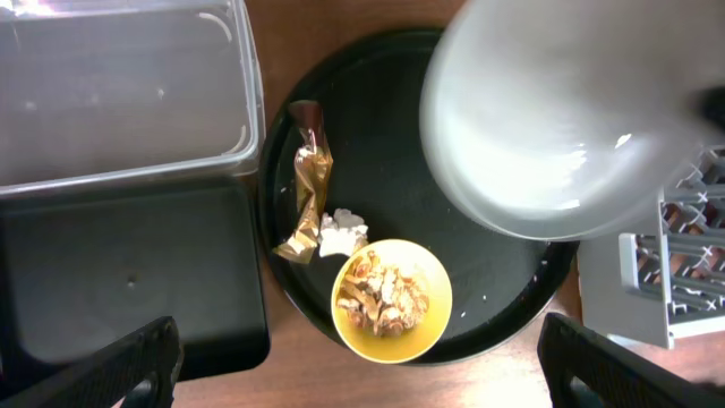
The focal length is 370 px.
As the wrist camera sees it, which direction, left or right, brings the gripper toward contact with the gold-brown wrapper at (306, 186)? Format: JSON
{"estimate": "left"}
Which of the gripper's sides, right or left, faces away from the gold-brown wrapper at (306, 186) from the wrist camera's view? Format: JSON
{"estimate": "right"}
